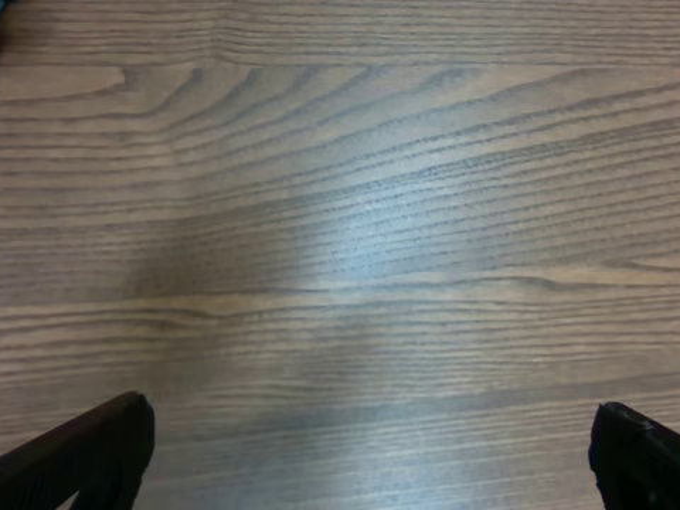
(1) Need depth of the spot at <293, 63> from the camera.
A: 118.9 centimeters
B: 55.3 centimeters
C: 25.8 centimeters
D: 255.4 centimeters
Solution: C
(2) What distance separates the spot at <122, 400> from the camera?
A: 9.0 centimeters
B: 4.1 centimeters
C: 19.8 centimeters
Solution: A
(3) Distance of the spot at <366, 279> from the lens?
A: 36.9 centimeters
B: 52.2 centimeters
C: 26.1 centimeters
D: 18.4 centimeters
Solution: C
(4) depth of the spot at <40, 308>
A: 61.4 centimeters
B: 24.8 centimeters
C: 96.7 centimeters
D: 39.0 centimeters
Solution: B
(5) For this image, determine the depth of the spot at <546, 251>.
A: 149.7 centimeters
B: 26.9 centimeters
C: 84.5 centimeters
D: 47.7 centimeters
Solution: B
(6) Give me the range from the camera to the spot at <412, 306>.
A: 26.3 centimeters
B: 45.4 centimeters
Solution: A
